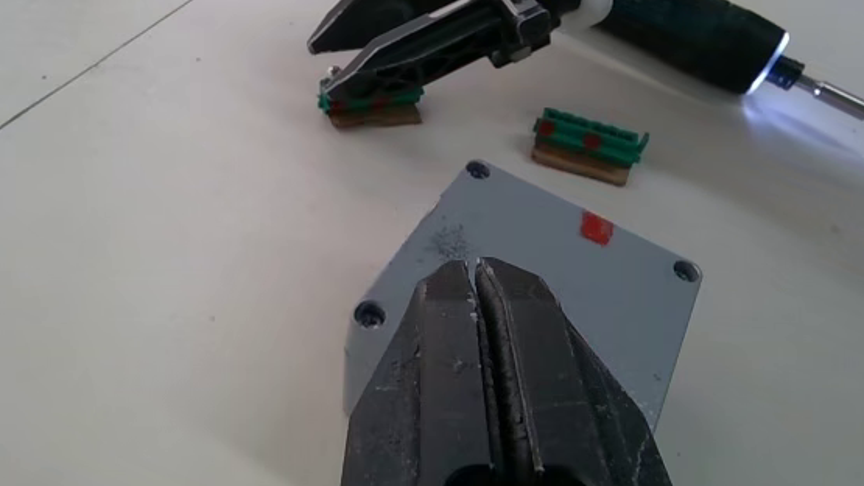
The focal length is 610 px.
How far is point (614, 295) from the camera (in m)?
0.170
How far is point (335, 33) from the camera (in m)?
0.283
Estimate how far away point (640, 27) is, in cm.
32.5
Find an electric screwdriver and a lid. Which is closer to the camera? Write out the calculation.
Electric screwdriver: at (695, 22), depth: about 31.2 cm
Lid: at (586, 288), depth: about 17.0 cm
Depths: 17.0 < 31.2
Answer: lid
